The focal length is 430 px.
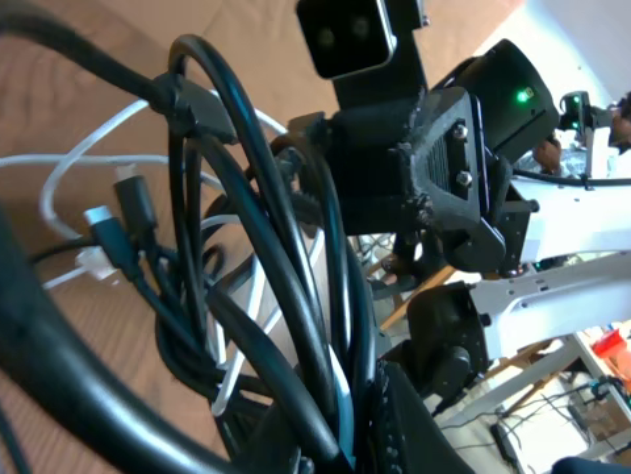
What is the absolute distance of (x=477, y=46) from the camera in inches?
31.21

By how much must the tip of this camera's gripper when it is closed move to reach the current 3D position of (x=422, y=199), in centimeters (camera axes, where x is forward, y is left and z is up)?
(6.7, -3.4, 4.8)

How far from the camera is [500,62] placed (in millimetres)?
255

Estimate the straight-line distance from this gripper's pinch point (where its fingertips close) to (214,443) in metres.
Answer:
0.285

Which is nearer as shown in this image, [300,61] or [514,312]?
[514,312]

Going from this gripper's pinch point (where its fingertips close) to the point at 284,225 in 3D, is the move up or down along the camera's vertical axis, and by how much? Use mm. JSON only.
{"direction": "up", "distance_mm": 36}

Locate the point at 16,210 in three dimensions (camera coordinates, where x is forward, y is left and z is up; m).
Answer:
(0.366, 0.242, 0.022)

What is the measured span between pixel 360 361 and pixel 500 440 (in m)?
2.843

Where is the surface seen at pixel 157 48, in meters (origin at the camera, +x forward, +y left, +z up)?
(0.763, 0.273, 0.328)

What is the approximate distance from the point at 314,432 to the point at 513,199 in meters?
0.296

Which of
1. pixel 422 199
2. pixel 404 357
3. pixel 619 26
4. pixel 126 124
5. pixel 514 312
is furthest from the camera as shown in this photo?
pixel 619 26

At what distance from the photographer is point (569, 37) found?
120.00 inches

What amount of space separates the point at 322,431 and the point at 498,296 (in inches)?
14.01

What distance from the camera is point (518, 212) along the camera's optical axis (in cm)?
29.6

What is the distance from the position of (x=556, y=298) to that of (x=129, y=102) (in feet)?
1.852

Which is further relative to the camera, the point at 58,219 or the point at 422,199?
the point at 58,219

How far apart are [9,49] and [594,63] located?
12.568ft

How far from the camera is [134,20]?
741 millimetres

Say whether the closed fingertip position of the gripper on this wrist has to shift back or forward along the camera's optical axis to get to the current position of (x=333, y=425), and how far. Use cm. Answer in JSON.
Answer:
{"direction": "back", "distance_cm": 2.5}

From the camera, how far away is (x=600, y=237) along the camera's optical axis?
1.026 feet

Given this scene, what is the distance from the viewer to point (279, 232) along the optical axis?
0.269ft

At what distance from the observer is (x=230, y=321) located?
0.242 ft

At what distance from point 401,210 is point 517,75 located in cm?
15.3

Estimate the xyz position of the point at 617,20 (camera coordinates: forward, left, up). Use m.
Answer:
(2.979, -2.253, 1.619)

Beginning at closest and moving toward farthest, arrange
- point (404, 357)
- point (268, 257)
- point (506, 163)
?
point (268, 257), point (506, 163), point (404, 357)

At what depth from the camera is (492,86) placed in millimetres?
257

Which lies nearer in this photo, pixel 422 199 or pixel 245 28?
pixel 422 199
